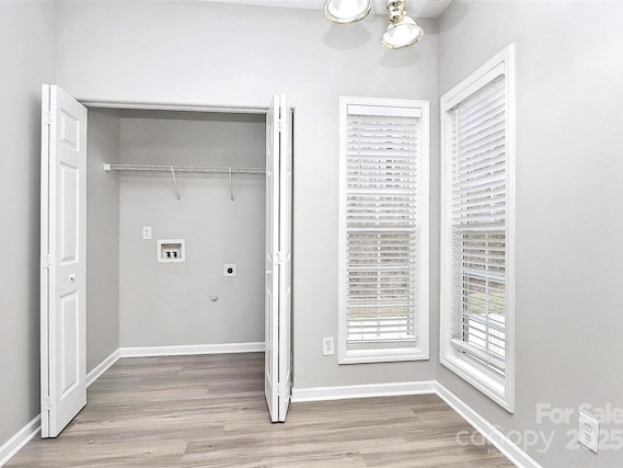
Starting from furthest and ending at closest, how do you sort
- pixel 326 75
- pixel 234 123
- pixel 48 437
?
pixel 234 123 → pixel 326 75 → pixel 48 437

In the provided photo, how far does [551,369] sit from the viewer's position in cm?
173

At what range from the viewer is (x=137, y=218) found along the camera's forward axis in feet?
11.7

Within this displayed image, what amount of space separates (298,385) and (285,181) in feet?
4.78

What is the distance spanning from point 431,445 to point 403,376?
68 centimetres

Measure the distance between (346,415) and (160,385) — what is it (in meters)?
1.50

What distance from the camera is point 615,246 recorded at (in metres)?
1.44

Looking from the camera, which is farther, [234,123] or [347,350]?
[234,123]

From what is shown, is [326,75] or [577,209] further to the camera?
[326,75]

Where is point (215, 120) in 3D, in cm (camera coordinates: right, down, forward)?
(-98, -116, 367)

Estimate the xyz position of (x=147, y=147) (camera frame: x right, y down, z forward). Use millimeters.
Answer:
(-1652, -870, 3606)

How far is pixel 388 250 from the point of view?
2754 millimetres

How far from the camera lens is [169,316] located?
3.63 meters

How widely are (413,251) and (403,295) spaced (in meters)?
0.34

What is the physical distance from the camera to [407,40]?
2138 mm

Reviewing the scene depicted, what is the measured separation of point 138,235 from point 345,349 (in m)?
2.32

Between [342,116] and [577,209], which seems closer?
[577,209]

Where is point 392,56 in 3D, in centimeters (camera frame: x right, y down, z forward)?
(59, -131, 270)

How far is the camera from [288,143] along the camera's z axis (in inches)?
93.1

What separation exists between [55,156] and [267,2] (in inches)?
67.7

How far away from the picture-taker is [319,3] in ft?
8.35

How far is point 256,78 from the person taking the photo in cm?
255

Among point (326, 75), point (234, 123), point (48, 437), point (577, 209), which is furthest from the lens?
point (234, 123)
